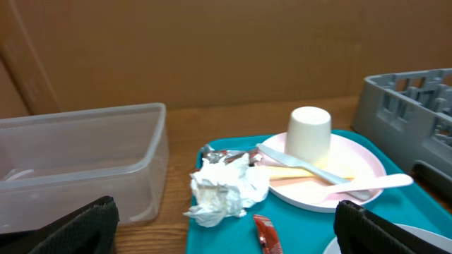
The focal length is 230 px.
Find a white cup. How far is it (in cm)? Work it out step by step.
Position in the image: (308, 140)
Opposite edges: (305, 160), (314, 107)
Size in the image = sqrt((314 - 305)**2 + (160 - 107)**2) = 54 px
Actual size ~ 8.4 cm
Depth = focal length * actual size / size in the image = 230 * 8.4 / 54 = 35.8 cm
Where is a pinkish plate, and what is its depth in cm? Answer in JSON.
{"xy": [349, 154], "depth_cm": 38.0}
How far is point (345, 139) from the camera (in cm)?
39.7
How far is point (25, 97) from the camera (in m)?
0.591
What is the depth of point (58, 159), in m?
0.431
